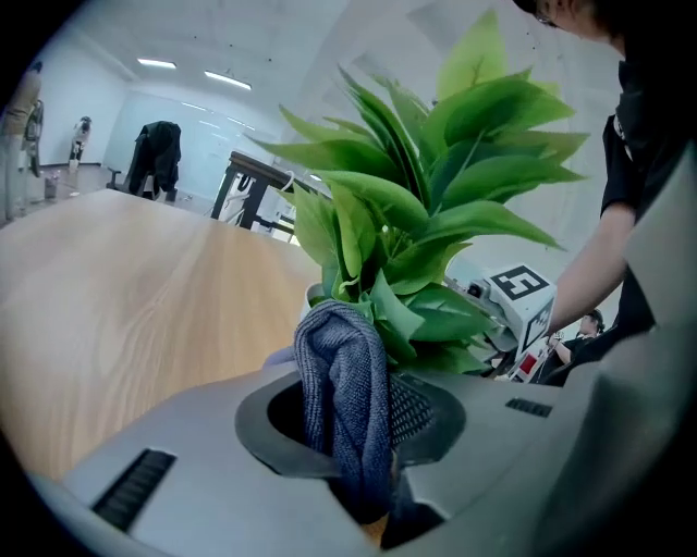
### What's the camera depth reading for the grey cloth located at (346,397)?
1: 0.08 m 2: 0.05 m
1

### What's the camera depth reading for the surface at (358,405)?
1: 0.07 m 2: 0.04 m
1

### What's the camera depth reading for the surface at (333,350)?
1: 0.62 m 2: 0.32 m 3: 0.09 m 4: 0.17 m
3

